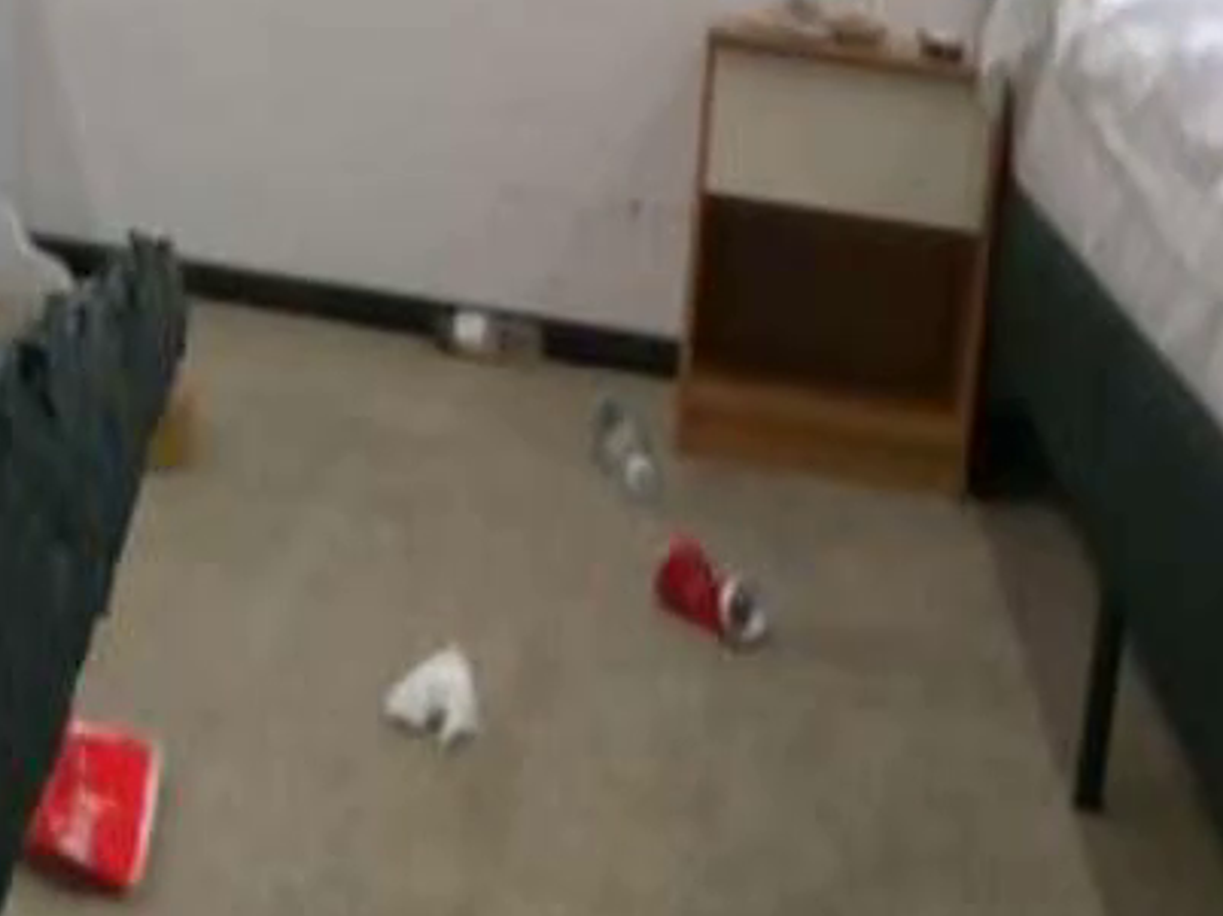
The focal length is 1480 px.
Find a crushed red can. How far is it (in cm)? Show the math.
Pixel: (725, 604)
Opposite edges: (662, 560), (763, 638)
Apparent span = sqrt((763 - 662)^2 + (638 - 560)^2) = 128 px
Physical span ≈ 12.6 cm
Depth = focal length * physical span / apparent span = 1480 * 12.6 / 128 = 145.7 cm
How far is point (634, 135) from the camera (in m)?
2.26
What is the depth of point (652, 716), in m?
1.35
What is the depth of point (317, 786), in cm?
118.5
